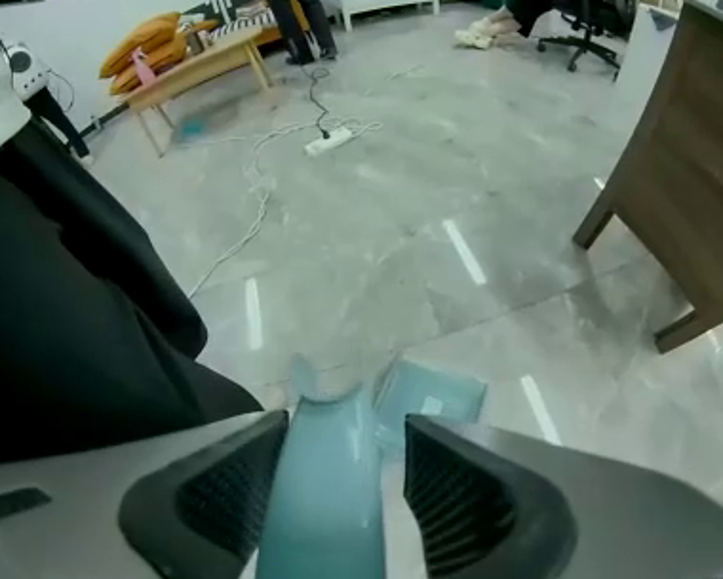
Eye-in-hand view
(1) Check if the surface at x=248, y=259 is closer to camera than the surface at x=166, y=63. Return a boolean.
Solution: True
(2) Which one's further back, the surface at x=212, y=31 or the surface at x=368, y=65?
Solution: surface at x=212, y=31
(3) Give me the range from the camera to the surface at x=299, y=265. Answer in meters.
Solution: 0.95
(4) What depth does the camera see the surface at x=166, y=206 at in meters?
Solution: 1.26
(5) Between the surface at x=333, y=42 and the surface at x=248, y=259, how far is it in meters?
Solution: 1.88
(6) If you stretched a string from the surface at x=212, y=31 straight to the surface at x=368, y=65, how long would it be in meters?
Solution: 1.76
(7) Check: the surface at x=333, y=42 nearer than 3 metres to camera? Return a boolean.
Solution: True
